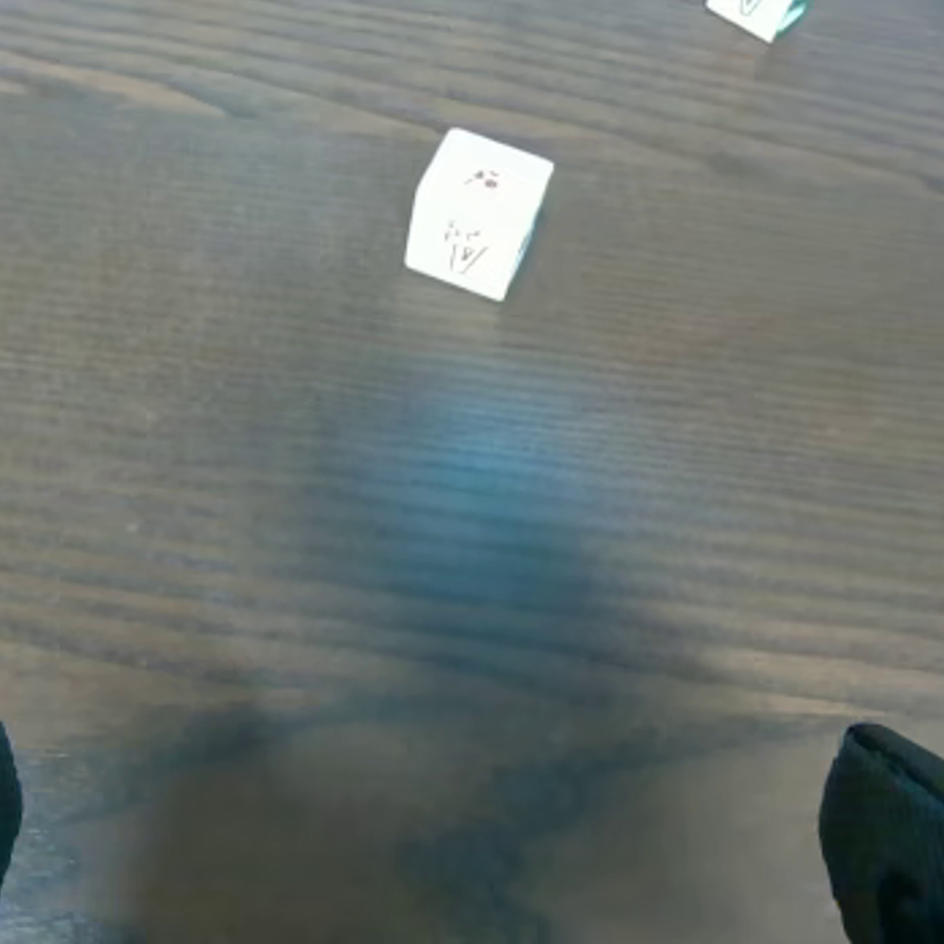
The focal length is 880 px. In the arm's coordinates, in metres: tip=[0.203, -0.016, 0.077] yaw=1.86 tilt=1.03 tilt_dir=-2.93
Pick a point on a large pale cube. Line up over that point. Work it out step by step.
Large pale cube: at (747, 6)
Where the gripper would land: (347, 875)
Gap right in the picture ≈ 0.138 m
Gap up in the picture ≈ 0.304 m
Picture right, in the arm's axes = (cos(yaw), sin(yaw)) = (cos(1.86), sin(1.86)) = (-0.285, 0.958)
Picture up, in the arm's axes = (-sin(yaw), cos(yaw)) = (-0.958, -0.285)
Move = gap right × picture right + gap up × picture up = 0.138 × (-0.285, 0.958) + 0.304 × (-0.958, -0.285) = (-0.331, 0.046) m
Goal = tip + move = (0.203, -0.016) + (-0.331, 0.046) = (-0.128, 0.030) m
Distance to move = √((-0.331)² + 0.046²) = 0.334 m
Lined up to begin with (within 0.02 m)? 0.334 ≥ 0.02, so no
